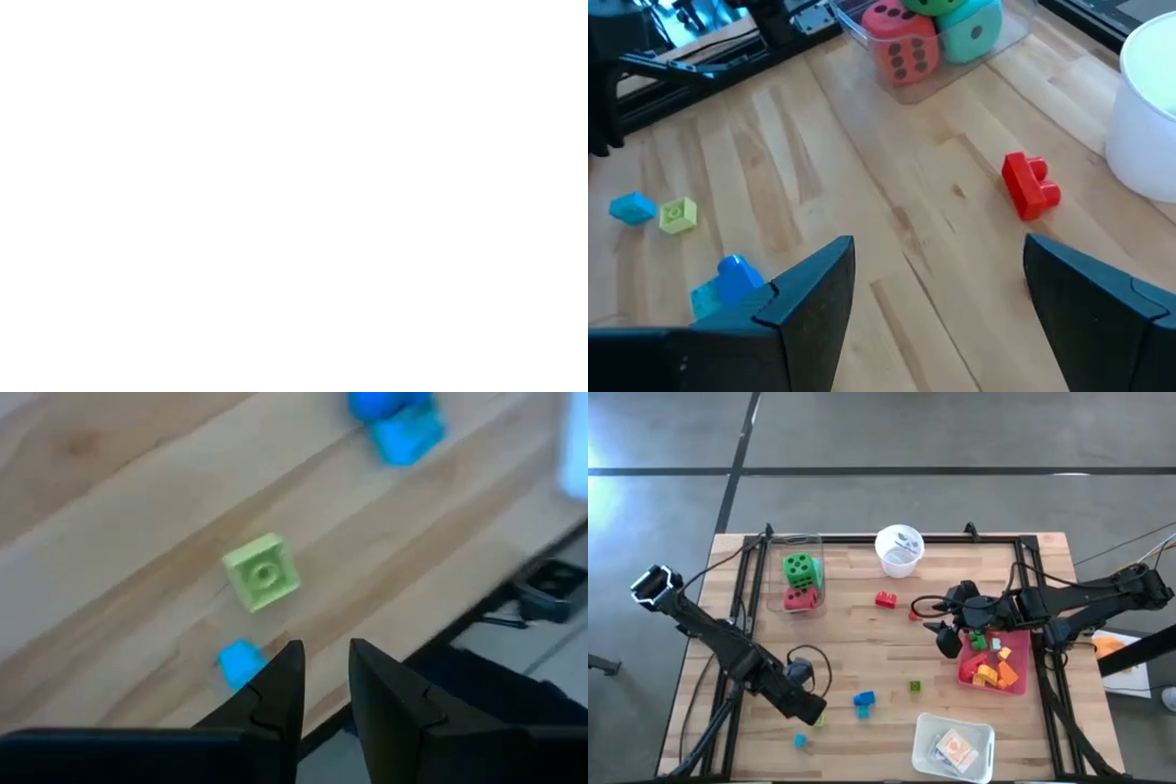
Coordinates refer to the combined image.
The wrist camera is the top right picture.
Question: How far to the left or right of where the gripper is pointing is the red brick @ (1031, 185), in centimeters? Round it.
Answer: right 10

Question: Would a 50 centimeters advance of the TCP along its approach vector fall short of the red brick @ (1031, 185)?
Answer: No

